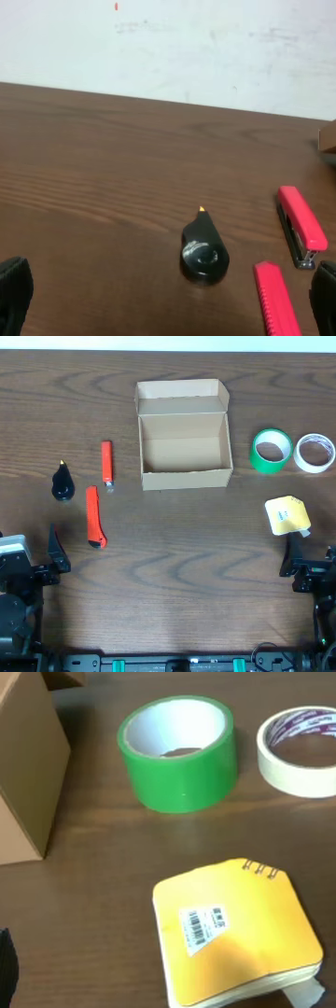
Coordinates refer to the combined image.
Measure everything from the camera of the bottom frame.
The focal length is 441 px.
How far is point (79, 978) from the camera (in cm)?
24.4
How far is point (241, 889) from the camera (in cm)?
25.5
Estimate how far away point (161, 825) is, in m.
0.325
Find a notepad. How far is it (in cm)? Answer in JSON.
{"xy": [232, 936], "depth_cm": 23.3}
